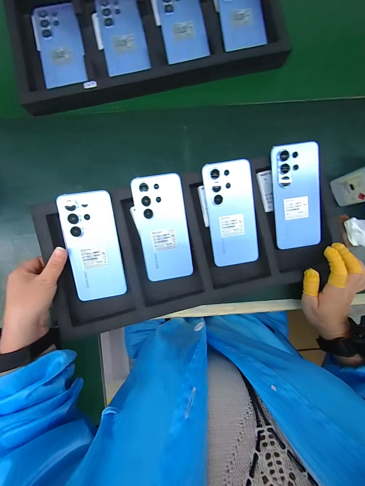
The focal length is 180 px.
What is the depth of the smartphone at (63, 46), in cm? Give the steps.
Edges: (51, 5), (68, 85)
True size parallel to the image plane ~ 15.0 cm
Apparent size = sqrt((68 - 51)**2 + (85 - 5)**2) = 82 px
Depth = focal length * true size / apparent size = 180 * 15.0 / 82 = 32.9 cm
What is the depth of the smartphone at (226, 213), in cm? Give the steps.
Edges: (225, 162), (239, 264)
True size parallel to the image plane ~ 17.3 cm
Apparent size = sqrt((239 - 225)**2 + (264 - 162)**2) = 103 px
Depth = focal length * true size / apparent size = 180 * 17.3 / 103 = 30.2 cm
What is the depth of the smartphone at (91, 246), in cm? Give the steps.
Edges: (81, 192), (103, 298)
True size parallel to the image plane ~ 17.3 cm
Apparent size = sqrt((103 - 81)**2 + (298 - 192)**2) = 108 px
Depth = focal length * true size / apparent size = 180 * 17.3 / 108 = 28.8 cm
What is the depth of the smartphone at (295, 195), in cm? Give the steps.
Edges: (294, 143), (300, 247)
True size parallel to the image plane ~ 17.6 cm
Apparent size = sqrt((300 - 294)**2 + (247 - 143)**2) = 104 px
Depth = focal length * true size / apparent size = 180 * 17.6 / 104 = 30.5 cm
